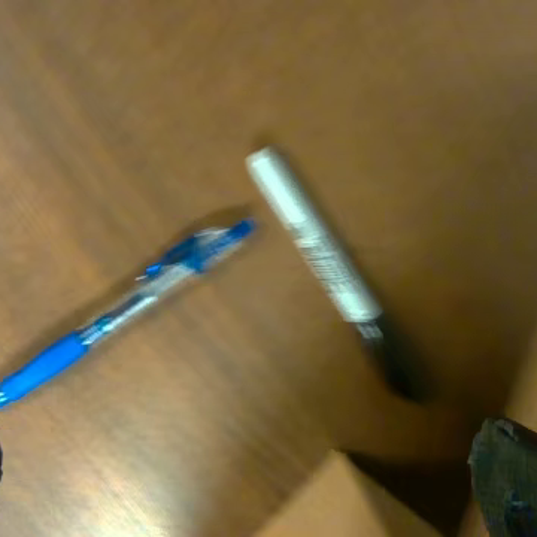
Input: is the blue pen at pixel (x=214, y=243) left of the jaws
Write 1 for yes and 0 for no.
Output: 1
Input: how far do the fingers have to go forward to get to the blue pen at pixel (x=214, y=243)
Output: 12.7 centimetres.
